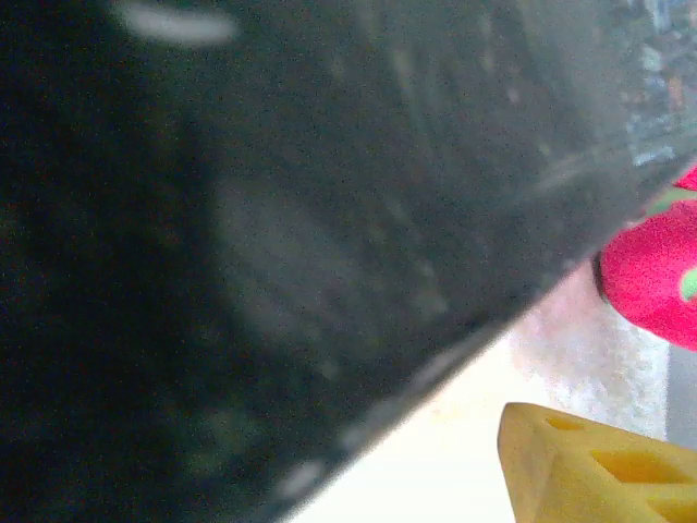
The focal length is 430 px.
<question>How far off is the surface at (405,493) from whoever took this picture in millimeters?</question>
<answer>155</answer>
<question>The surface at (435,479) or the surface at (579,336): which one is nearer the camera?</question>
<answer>surface at (435,479)</answer>
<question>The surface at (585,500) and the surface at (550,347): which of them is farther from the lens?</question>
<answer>surface at (550,347)</answer>
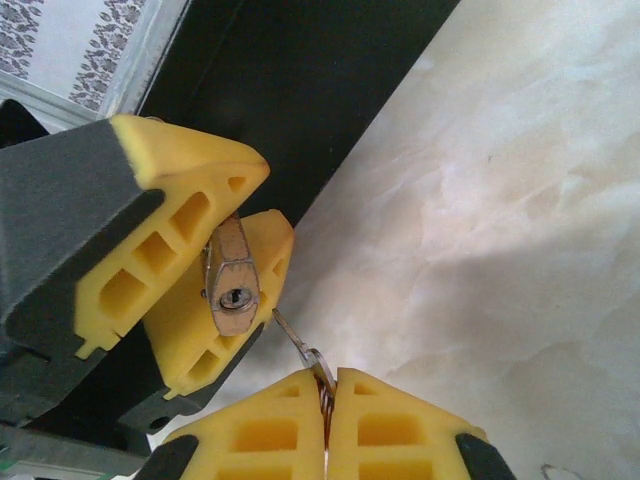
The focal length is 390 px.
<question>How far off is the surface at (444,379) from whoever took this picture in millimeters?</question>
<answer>113</answer>
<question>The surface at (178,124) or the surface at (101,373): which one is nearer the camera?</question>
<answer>surface at (101,373)</answer>
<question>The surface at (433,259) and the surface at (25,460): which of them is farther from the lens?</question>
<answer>surface at (433,259)</answer>
